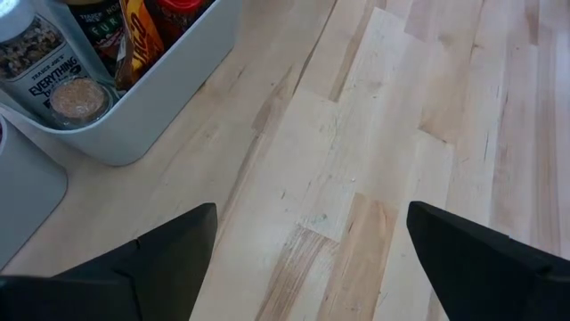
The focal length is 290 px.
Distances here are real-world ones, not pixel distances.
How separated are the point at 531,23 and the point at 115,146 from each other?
0.53m

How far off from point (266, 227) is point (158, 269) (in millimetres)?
171

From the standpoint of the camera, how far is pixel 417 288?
0.789 feet

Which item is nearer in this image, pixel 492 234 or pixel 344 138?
pixel 492 234

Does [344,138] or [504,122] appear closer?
[344,138]

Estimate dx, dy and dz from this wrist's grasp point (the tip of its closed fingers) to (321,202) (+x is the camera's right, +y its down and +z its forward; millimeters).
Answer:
(20, 15, 143)

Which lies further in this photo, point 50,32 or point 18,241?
point 18,241

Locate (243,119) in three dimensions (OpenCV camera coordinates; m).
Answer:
(-0.041, -0.040, 0.266)

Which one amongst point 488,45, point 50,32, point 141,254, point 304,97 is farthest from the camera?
point 488,45

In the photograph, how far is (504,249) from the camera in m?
0.07

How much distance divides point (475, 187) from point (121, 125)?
1.027 ft

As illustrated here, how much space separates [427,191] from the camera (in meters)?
0.27

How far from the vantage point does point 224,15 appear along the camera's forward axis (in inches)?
9.20

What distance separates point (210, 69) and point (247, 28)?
69 millimetres

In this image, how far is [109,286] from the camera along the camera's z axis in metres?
0.05

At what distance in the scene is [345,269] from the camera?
0.24 meters

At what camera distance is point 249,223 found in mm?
236

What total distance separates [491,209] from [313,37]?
0.831ft

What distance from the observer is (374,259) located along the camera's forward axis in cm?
24.3

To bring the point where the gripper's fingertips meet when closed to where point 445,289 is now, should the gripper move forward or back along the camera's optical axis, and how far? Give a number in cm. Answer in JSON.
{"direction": "back", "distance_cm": 2.4}

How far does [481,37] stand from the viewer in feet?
1.20

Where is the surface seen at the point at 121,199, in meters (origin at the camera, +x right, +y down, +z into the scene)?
(-0.130, 0.028, 0.224)

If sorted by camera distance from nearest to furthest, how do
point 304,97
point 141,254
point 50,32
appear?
1. point 141,254
2. point 50,32
3. point 304,97

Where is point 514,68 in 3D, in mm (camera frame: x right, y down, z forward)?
(284, -119, 357)

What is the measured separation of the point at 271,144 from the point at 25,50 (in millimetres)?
173

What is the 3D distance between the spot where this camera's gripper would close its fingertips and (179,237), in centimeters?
5.1

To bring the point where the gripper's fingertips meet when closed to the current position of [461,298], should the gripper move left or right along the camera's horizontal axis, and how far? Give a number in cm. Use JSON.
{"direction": "right", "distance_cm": 3.8}
